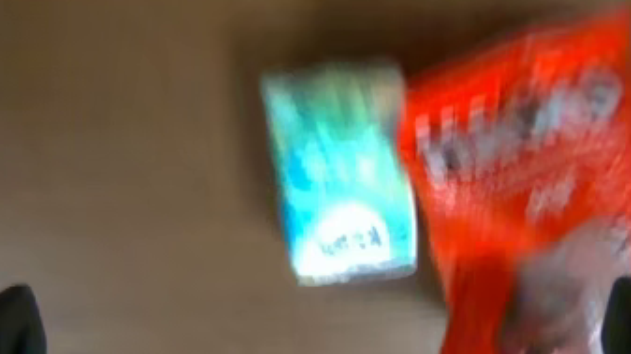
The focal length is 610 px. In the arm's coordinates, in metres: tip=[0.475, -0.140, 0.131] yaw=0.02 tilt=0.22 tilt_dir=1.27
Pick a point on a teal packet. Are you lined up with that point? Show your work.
Teal packet: pixel (332, 105)
Going straight down, the gripper lands at: (301, 113)
Error right in the picture ~ 0.011 m
Error up in the picture ~ 0.004 m
Picture right, in the arm's axes = (cos(yaw), sin(yaw)) = (cos(0.02), sin(0.02)) = (1.000, 0.020)
Picture up, in the arm's axes = (-sin(yaw), cos(yaw)) = (-0.020, 1.000)
Move = error right * picture right + error up * picture up = 0.011 * (1.000, 0.020) + 0.004 * (-0.020, 1.000) = (0.011, 0.004) m
Target = tip + move = (0.475, -0.140) + (0.011, 0.004) = (0.486, -0.136) m
Distance to move = sqrt(0.011**2 + 0.004**2) = 0.012 m
Lined up (within 0.02 m)? 0.012 < 0.02, so yes
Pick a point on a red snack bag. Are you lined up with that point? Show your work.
Red snack bag: pixel (523, 133)
Going straight down, the gripper lands at: (301, 113)
Error right in the picture ~ 0.080 m
Error up in the picture ~ -0.008 m
Picture right, in the arm's axes = (cos(yaw), sin(yaw)) = (cos(0.02), sin(0.02)) = (1.000, 0.020)
Picture up, in the arm's axes = (-sin(yaw), cos(yaw)) = (-0.020, 1.000)
Move = error right * picture right + error up * picture up = 0.080 * (1.000, 0.020) + (-0.008) * (-0.020, 1.000) = (0.080, -0.006) m
Target = tip + move = (0.475, -0.140) + (0.080, -0.006) = (0.555, -0.146) m
Distance to move = sqrt(0.080**2 + (-0.006)**2) = 0.080 m
Lined up (within 0.02 m)? 0.080 >= 0.02, so no
